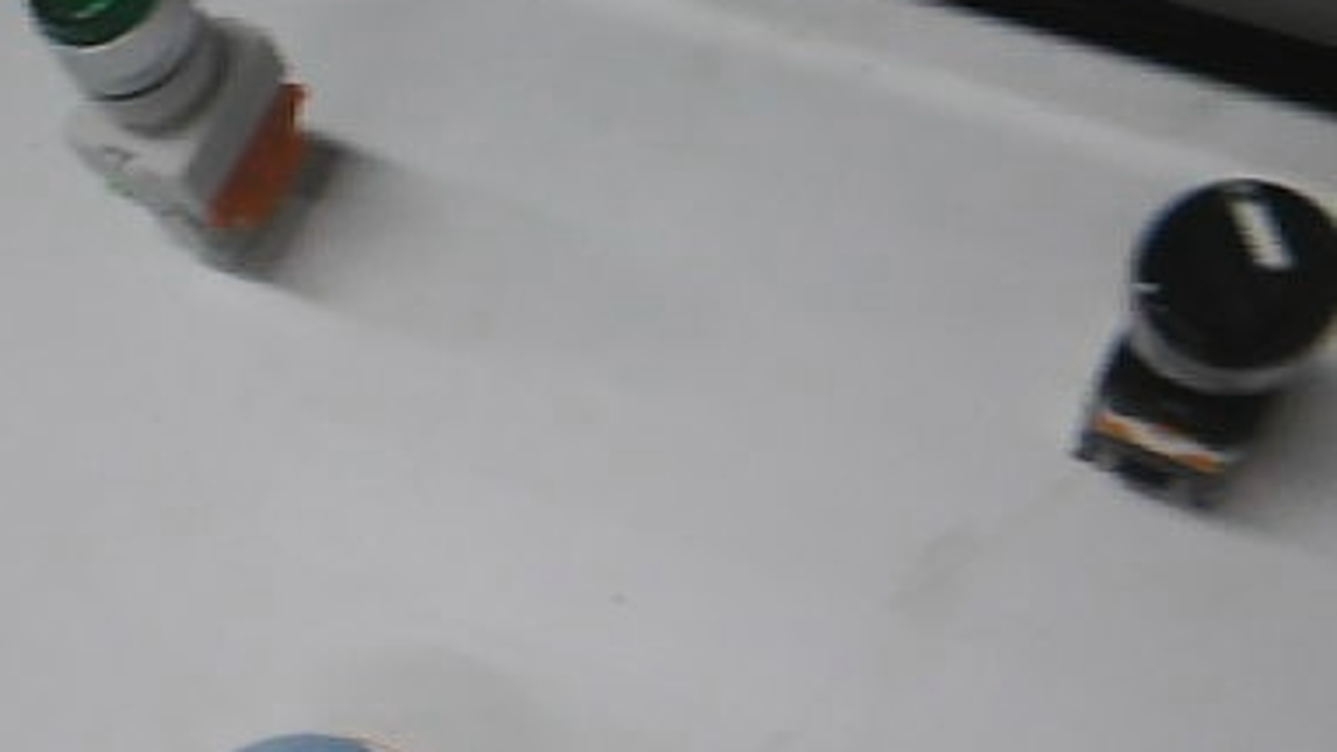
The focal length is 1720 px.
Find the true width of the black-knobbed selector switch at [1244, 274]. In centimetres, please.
About 3.0 cm
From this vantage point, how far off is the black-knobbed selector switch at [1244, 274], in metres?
About 0.285 m
